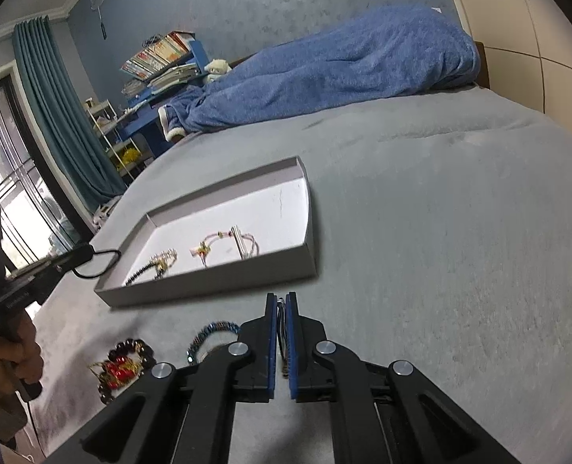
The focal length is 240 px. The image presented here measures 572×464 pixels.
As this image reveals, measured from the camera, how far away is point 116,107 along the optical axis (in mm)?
1685

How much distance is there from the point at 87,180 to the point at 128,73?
0.950 metres

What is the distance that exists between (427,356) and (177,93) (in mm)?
1602

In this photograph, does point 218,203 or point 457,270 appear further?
point 218,203

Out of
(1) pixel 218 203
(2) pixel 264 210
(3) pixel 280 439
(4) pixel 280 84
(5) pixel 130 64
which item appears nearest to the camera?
(3) pixel 280 439

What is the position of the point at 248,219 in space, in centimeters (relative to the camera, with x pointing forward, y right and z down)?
(31.6, -4.9, -1.7)

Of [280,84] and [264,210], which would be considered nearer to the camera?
[264,210]

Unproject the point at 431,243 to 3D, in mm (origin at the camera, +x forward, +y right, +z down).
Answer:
(191, 131, 9)

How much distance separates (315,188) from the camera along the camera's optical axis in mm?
332

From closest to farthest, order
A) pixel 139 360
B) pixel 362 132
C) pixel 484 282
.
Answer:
pixel 484 282, pixel 139 360, pixel 362 132

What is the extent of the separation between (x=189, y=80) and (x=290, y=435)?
1622mm

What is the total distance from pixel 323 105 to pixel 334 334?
868 mm

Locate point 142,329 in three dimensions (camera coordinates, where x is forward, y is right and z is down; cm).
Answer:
(22.1, -15.9, 10.7)

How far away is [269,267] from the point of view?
0.202 metres

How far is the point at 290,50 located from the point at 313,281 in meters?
1.154

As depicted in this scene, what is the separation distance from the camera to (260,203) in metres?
0.337

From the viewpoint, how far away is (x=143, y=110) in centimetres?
132.2

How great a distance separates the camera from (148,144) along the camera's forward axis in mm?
1701

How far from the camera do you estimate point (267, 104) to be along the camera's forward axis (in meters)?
0.890

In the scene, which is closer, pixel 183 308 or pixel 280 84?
pixel 183 308

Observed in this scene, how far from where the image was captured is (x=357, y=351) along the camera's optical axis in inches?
5.66

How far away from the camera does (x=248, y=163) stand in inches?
20.10

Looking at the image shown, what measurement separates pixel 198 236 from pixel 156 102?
57.68 inches
